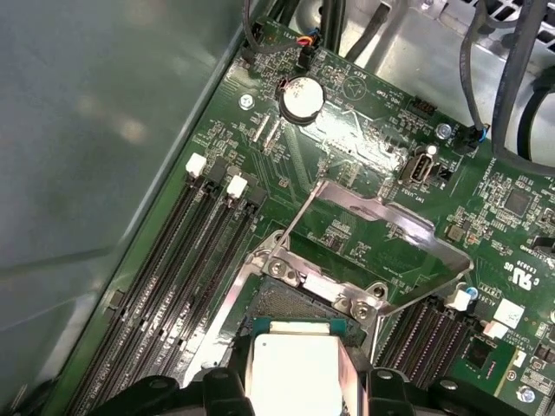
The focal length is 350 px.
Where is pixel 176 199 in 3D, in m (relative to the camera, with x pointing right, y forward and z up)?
(-0.047, 0.164, 0.006)

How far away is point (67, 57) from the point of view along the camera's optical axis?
74 mm

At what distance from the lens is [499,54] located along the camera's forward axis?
0.191 m

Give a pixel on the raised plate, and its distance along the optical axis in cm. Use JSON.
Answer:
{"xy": [390, 217], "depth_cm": 17.2}

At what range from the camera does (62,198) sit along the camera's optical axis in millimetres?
99

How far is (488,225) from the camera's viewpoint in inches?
6.90

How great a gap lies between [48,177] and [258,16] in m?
0.134

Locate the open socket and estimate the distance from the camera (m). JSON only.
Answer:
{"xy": [300, 303], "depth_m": 0.166}

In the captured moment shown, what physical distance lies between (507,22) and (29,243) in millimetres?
223

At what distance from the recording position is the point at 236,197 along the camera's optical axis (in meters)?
0.154

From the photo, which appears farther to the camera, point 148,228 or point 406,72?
point 406,72

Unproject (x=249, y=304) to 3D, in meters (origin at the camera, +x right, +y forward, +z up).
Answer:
(-0.013, 0.168, -0.045)

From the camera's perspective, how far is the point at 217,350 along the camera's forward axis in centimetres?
16.6

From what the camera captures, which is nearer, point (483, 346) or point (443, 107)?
point (483, 346)

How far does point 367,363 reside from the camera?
126 mm

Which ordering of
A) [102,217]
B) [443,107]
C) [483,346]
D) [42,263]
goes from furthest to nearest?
[443,107], [483,346], [102,217], [42,263]

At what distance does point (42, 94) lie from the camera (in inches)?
2.86

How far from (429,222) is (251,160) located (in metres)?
0.095

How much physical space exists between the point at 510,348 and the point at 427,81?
138mm
